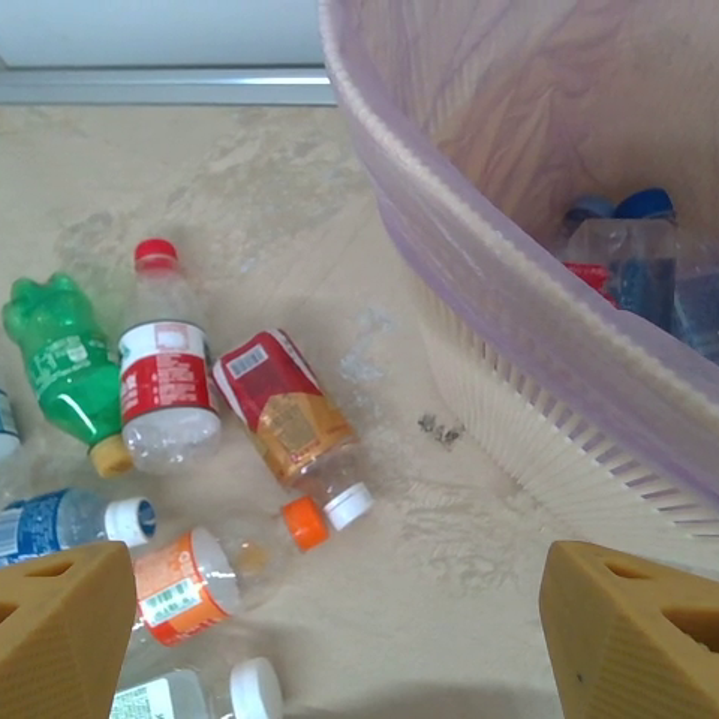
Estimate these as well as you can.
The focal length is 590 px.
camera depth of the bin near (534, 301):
111 millimeters
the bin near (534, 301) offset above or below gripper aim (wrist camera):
32 millimeters up
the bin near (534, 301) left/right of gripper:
right
